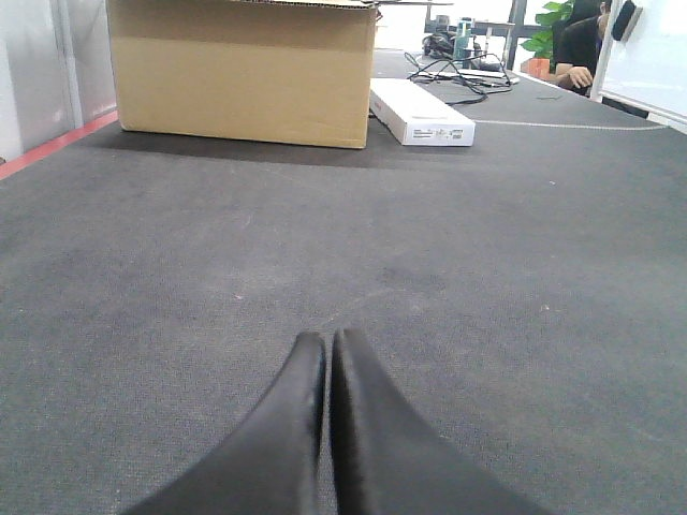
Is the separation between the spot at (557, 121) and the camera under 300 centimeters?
Yes.

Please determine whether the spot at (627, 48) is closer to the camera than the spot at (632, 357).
No.

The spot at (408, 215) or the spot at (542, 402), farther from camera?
It would be the spot at (408, 215).

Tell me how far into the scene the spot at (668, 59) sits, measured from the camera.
137.6 centimeters, roughly.

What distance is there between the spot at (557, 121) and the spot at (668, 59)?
Looks like 35.8 centimeters.

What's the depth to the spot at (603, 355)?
Roughly 42.3 centimeters from the viewpoint.

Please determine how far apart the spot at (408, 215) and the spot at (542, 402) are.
It's about 35.1 centimeters.

